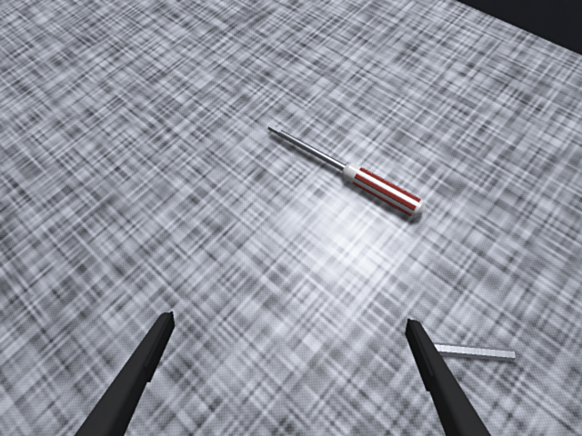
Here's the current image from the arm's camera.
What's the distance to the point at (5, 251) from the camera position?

24.9 cm.

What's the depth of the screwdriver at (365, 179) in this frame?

24.3 cm.

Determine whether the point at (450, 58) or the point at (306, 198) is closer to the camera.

The point at (306, 198).

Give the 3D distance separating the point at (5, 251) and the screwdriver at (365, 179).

24.5 cm.

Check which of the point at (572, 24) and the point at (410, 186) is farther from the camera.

The point at (572, 24).

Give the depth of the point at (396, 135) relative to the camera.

27.1 cm.

